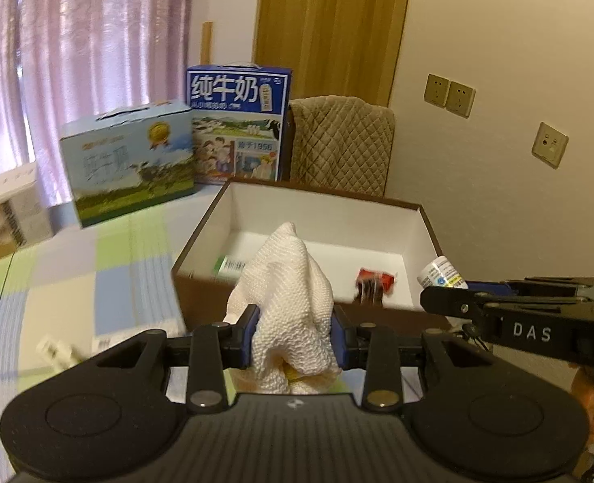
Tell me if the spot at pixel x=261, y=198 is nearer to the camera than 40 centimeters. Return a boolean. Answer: False
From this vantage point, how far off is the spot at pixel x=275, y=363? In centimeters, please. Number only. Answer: 11.7
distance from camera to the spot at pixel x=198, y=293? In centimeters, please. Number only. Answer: 32.8
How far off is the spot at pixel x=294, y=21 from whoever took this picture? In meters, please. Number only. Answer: 0.611
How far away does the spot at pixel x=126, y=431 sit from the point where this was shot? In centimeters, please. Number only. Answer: 4.4
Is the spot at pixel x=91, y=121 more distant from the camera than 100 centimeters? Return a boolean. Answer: False
